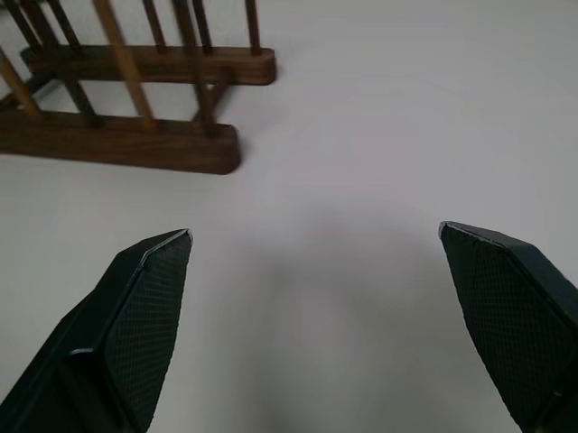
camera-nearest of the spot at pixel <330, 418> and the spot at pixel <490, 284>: The spot at pixel <490, 284>.
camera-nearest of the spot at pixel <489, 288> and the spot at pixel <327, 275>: The spot at pixel <489, 288>.
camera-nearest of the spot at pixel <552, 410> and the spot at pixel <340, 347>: The spot at pixel <552, 410>.
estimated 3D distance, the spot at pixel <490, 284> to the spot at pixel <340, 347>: 8 cm.
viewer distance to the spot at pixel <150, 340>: 7 cm.
